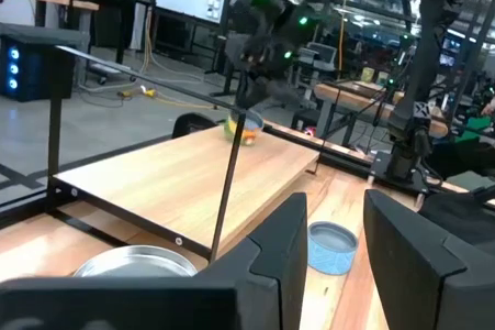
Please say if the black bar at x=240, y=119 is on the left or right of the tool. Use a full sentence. Relative to my fingers, the black bar at x=240, y=119 is on my left.
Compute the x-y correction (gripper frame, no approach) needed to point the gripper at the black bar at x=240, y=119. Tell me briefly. It's 2.4 inches to the left and 1.0 inches down.
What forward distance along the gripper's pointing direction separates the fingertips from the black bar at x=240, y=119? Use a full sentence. The gripper's remaining advance to be level with the black bar at x=240, y=119 is 7.4 inches.
